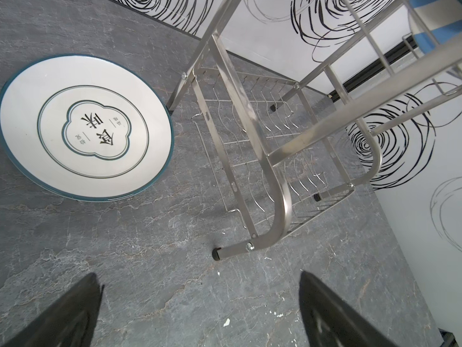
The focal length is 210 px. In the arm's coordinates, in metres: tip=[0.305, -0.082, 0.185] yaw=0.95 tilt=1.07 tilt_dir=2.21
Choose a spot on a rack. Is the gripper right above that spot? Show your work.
Rack: pixel (258, 146)
Spot straight below the gripper: (116, 289)
Gap right in the image ≈ 0.086 m
Gap up in the image ≈ 0.113 m
Image right, in the arm's axes = (cos(yaw), sin(yaw)) = (cos(0.95), sin(0.95)) = (0.582, 0.813)
Image up, in the arm's axes = (-sin(yaw), cos(yaw)) = (-0.813, 0.582)
Move = gap right * image right + gap up * image up = 0.086 * (0.582, 0.813) + 0.113 * (-0.813, 0.582) = (-0.042, 0.136) m
New position = tip + move = (0.305, -0.082) + (-0.042, 0.136) = (0.263, 0.054) m
Distance to move = sqrt((-0.042)^2 + 0.136^2) = 0.142 m
Lined up (within 0.02 m)? 0.142 >= 0.02, so no
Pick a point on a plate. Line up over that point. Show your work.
Plate: pixel (85, 128)
Spot straight below the gripper: (116, 289)
Gap right in the image ≈ -0.072 m
Gap up in the image ≈ 0.170 m
Image right, in the arm's axes = (cos(yaw), sin(yaw)) = (cos(0.95), sin(0.95)) = (0.582, 0.813)
Image up, in the arm's axes = (-sin(yaw), cos(yaw)) = (-0.813, 0.582)
Move = gap right * image right + gap up * image up = -0.072 * (0.582, 0.813) + 0.170 * (-0.813, 0.582) = (-0.180, 0.040) m
New position = tip + move = (0.305, -0.082) + (-0.180, 0.040) = (0.125, -0.042) m
Distance to move = sqrt((-0.180)^2 + 0.040^2) = 0.184 m
Lined up to begin with (within 0.02 m)? 0.184 >= 0.02, so no
